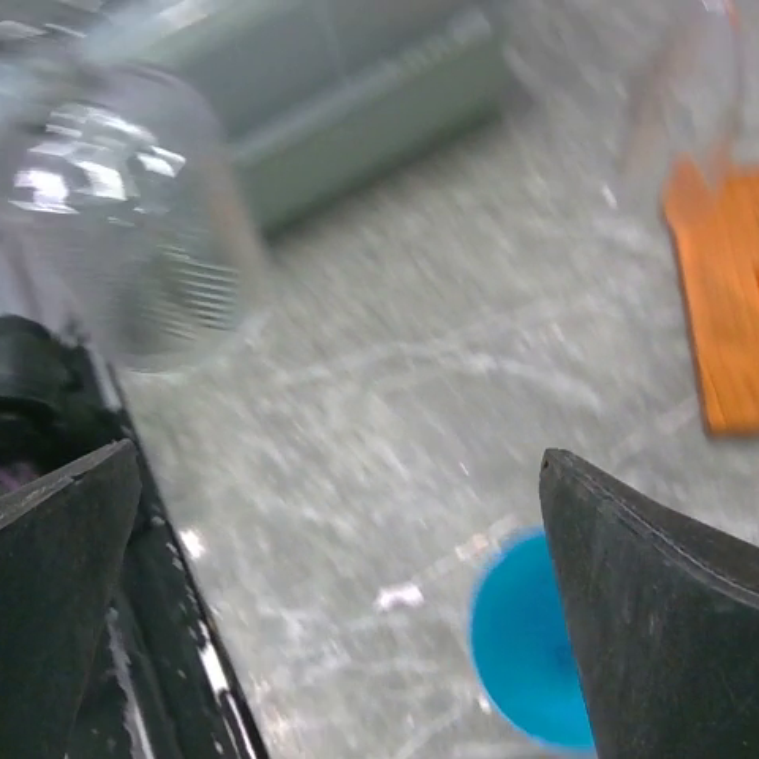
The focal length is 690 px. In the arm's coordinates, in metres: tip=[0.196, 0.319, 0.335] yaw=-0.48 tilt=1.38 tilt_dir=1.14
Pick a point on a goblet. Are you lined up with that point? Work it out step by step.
Goblet: at (138, 237)
Going straight down, the gripper lands at: (487, 652)
Error right in the image ≈ -0.053 m
Error up in the image ≈ 0.065 m
Image right, in the arm's axes = (cos(yaw), sin(yaw)) = (cos(-0.48), sin(-0.48)) = (0.887, -0.462)
Image up, in the arm's axes = (-sin(yaw), cos(yaw)) = (0.462, 0.887)
Move = error right * image right + error up * image up = -0.053 * (0.887, -0.462) + 0.065 * (0.462, 0.887) = (-0.017, 0.082) m
New position = tip + move = (0.196, 0.319) + (-0.017, 0.082) = (0.179, 0.401) m
Length of the move = sqrt((-0.017)^2 + 0.082^2) = 0.084 m
Lined up (within 0.02 m)? 0.084 >= 0.02, so no
